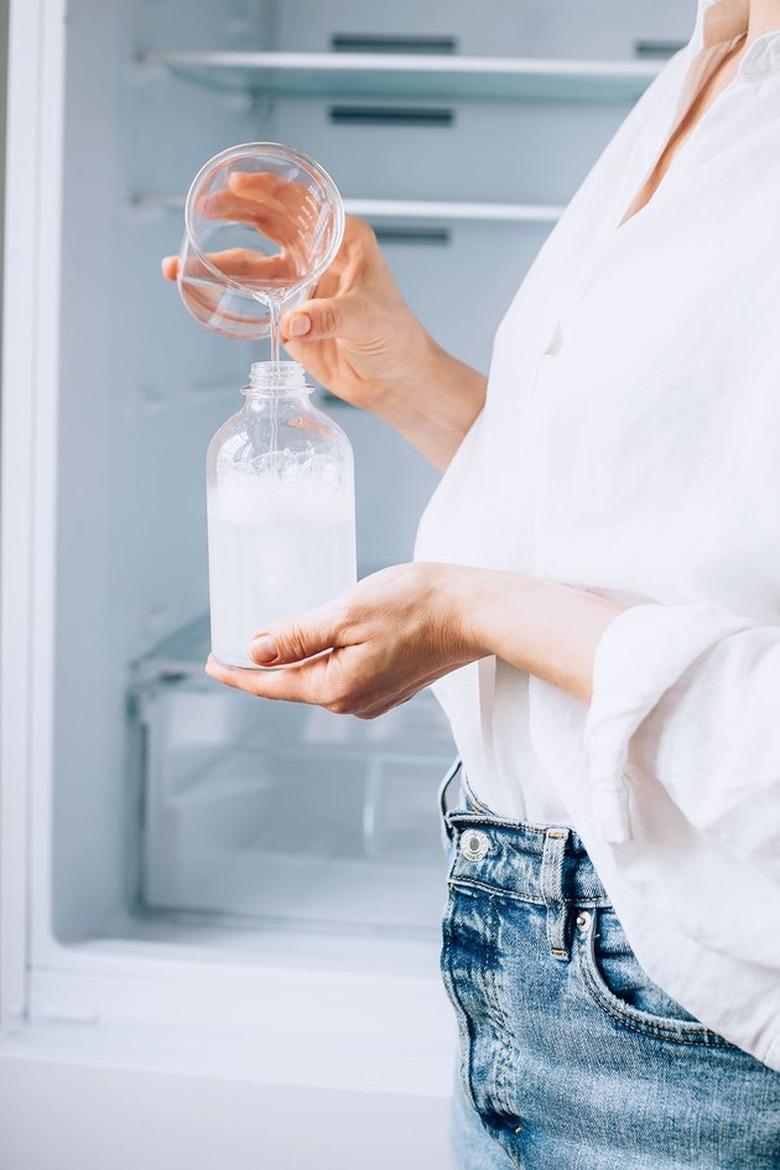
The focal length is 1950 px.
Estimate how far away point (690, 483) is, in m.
0.876
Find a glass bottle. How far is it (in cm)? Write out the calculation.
Location: (276, 509)
Edges: (255, 666), (295, 362)
Apparent size = √((295 - 255)² + (666 - 362)²) = 307 px
True size ≈ 15.7 cm
Distance = focal length · true size / apparent size = 1950 · 15.7 / 307 = 99.7 cm
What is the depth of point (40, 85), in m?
1.444
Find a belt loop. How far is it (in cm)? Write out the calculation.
Location: (554, 889)
Edges: (553, 828), (557, 957)
Apparent size = √((557 - 553)² + (957 - 828)²) = 129 px
True size ≈ 6.0 cm
Distance = focal length · true size / apparent size = 1950 · 6.0 / 129 = 90.7 cm
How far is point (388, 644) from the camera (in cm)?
90.4
